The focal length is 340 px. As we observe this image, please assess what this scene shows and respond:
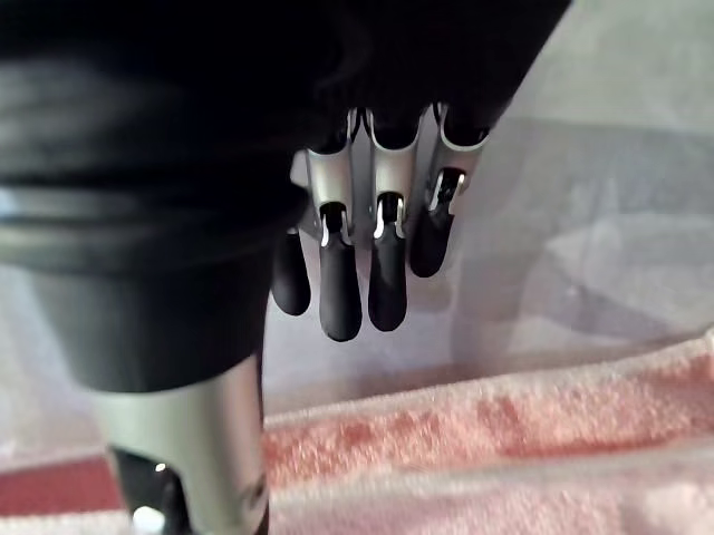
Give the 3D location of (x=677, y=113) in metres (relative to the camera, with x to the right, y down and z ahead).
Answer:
(0.144, -0.073, 0.143)

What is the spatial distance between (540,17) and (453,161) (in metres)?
0.05

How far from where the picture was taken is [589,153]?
14.8 centimetres

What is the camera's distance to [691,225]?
0.529ft

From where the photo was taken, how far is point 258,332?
0.225 ft

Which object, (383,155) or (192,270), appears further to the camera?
(383,155)

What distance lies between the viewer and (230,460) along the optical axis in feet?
0.23

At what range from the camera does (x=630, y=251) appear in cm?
16.5

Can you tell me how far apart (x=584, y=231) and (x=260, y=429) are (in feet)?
0.55

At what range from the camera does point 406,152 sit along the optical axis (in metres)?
0.11

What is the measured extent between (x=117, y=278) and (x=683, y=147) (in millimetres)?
218

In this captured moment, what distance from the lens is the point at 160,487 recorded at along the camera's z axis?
65 mm

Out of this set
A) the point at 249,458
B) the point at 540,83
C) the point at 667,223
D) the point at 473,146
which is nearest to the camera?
the point at 249,458

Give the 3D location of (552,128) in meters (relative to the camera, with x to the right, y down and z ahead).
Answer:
(0.088, -0.065, 0.144)

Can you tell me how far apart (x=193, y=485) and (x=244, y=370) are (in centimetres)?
2.5

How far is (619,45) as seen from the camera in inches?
5.24

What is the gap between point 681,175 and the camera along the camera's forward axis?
0.500 ft

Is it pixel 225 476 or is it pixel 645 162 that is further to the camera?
pixel 645 162

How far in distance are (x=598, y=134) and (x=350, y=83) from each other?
0.459ft

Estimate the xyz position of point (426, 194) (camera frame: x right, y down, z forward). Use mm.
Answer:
(31, -34, 131)

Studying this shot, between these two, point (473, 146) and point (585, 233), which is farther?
point (585, 233)

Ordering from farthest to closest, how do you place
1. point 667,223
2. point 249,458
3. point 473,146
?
point 667,223 → point 473,146 → point 249,458

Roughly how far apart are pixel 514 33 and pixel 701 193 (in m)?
0.17
